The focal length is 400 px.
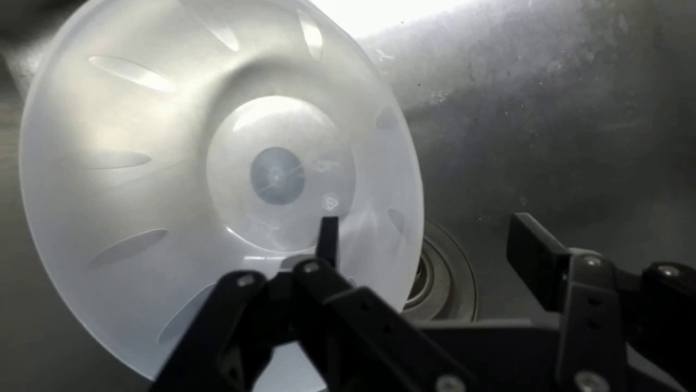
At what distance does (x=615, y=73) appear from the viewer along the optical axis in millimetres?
198

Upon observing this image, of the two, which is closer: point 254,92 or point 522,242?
point 522,242

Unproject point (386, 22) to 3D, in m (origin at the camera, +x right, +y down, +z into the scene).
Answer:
(0.020, -0.097, 0.222)

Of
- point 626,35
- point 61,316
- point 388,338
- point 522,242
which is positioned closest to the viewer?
point 388,338

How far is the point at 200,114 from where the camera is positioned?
21.1cm

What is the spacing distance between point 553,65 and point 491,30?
36 millimetres

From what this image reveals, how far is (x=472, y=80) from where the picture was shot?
217 mm

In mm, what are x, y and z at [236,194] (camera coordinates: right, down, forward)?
(-64, -2, 224)

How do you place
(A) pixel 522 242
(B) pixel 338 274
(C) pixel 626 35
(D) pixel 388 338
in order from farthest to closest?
1. (C) pixel 626 35
2. (A) pixel 522 242
3. (B) pixel 338 274
4. (D) pixel 388 338

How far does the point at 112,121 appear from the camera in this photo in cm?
18.5

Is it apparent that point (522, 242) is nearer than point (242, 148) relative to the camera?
Yes

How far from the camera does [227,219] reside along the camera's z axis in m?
0.229

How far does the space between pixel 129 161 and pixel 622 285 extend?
0.210m

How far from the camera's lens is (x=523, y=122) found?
0.213 meters

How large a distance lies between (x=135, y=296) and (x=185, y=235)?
1.56 inches

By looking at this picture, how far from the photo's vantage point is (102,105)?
178 millimetres

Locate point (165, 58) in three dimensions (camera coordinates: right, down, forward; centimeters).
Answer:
(-8.4, -6.3, 18.1)

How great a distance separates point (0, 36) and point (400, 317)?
0.954 ft

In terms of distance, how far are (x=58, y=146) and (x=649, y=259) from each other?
0.943ft

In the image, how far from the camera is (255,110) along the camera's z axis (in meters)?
0.214

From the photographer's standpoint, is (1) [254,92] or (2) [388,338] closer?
(2) [388,338]

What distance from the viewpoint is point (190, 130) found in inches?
8.35

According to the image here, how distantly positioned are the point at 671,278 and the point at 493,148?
0.120m
